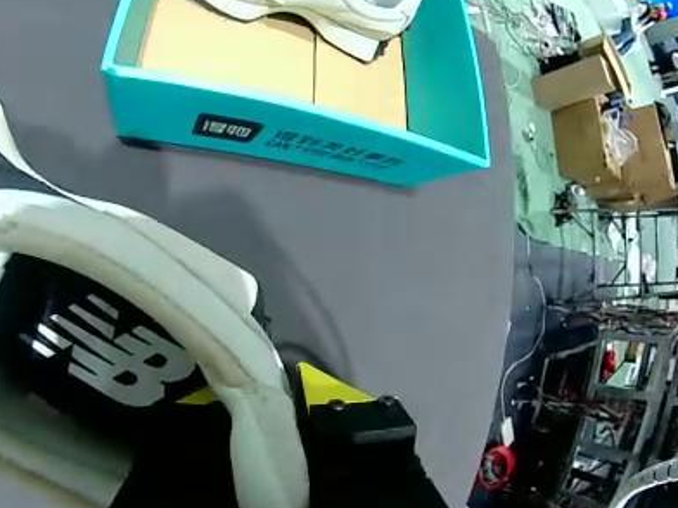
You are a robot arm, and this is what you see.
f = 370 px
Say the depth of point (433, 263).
505 mm
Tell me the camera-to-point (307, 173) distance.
411 mm
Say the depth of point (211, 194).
358 mm
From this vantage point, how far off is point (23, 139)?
255 mm
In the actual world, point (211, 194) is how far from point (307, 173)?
112 mm
